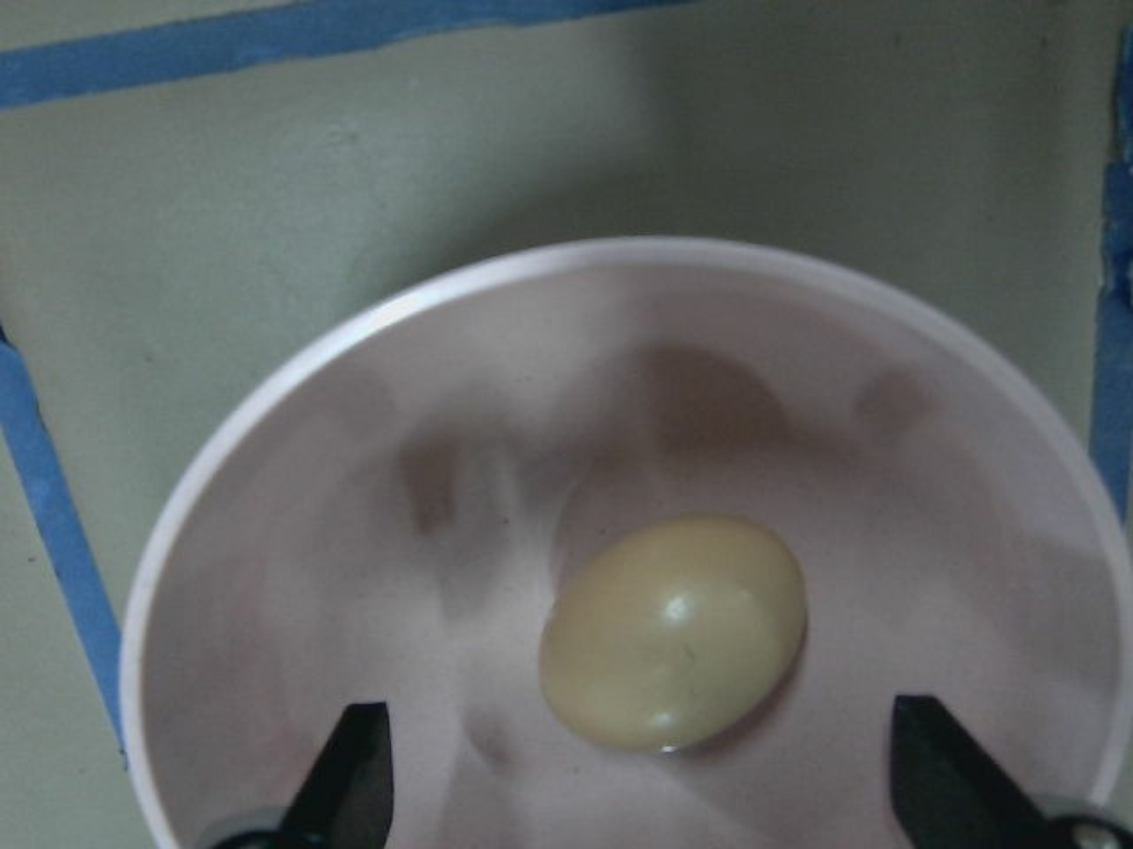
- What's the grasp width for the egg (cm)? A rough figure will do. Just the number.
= 6
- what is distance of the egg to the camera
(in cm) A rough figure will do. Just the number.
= 16
